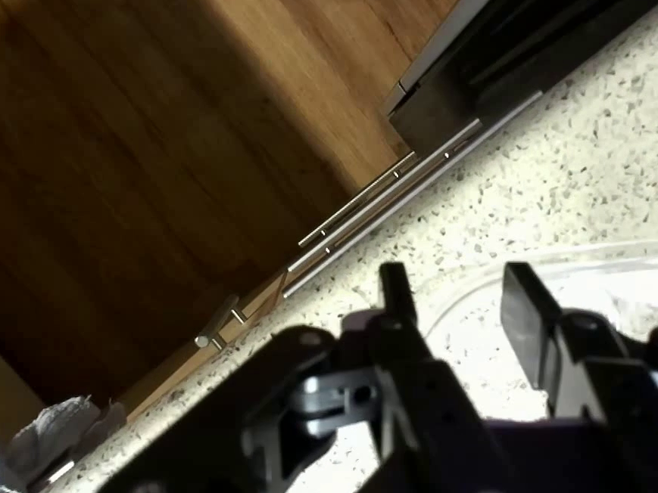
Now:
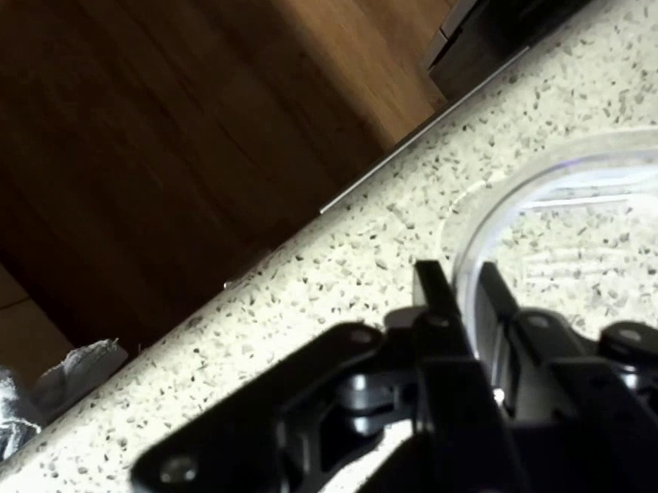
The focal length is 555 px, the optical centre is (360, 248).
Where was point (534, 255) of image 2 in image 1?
[482, 329]
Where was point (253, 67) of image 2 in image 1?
[218, 112]
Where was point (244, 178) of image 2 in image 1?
[210, 219]
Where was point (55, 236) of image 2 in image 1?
[15, 279]
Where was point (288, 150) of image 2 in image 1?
[253, 191]
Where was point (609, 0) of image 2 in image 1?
[540, 111]
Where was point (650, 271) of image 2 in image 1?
hidden
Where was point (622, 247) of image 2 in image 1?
hidden
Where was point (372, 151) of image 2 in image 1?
[335, 192]
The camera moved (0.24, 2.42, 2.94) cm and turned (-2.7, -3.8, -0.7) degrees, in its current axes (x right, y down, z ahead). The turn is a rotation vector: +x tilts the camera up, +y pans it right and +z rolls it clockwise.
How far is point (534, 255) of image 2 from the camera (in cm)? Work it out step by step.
Same point in image 1: (482, 329)
Lens distortion: small
Corrected for the turn = (482, 329) rotated by (2.7, 3.8, 0.7) degrees = (520, 305)
Disparity in y = 305 - 255 = 50 px
Pixels from centre = 305 - 248 = 57 px
Depth = (focal length · move down - pixels from centre · move ahead) / disparity = (555 · 2.42 - 57 · 2.94) / 50 = (1343.1 - 167.58) / 50 = 1175.52 / 50 = 23.5 cm
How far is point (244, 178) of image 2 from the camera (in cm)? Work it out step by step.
Same point in image 1: (210, 219)
Lens distortion: small
Corrected for the turn = (210, 219) rotated by (2.7, 3.8, 0.7) degrees = (249, 192)
Disparity in y = 192 - 178 = 14 px
Pixels from centre = 192 - 248 = -56 px
Depth = (focal length · move down - pixels from centre · move ahead) / disparity = (555 · 2.42 - (-56) · 2.94) / 14 = (1343.1 - (-164.64)) / 14 = 1507.74 / 14 = 107.7 cm
